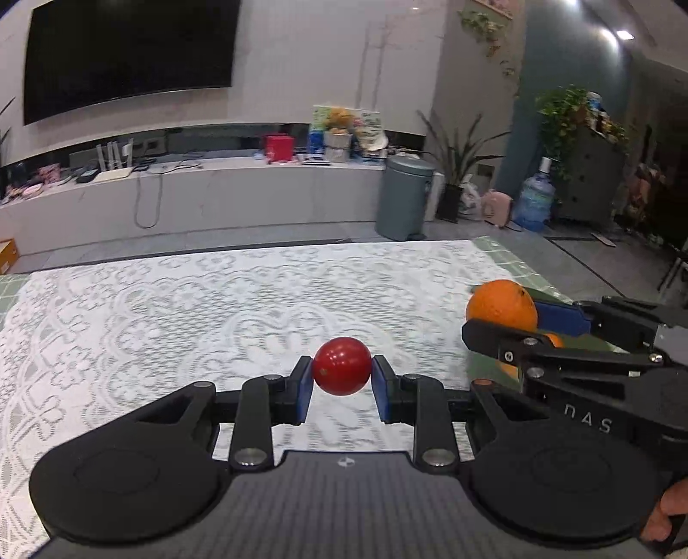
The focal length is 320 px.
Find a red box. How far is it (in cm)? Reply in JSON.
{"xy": [278, 144], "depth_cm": 147.3}
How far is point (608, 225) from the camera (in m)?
2.702
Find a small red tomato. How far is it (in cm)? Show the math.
Pixel: (342, 365)
Endpoints: (342, 337), (342, 395)
Span in pixels = 395 − 337 = 58 px
Real span ≈ 2.8 cm
Depth = focal length × real span ÷ span in pixels = 320 × 2.8 ÷ 58 = 15.4 cm
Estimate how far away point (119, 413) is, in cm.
23.6
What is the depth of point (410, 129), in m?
1.800
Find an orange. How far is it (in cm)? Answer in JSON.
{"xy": [500, 301], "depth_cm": 16.5}
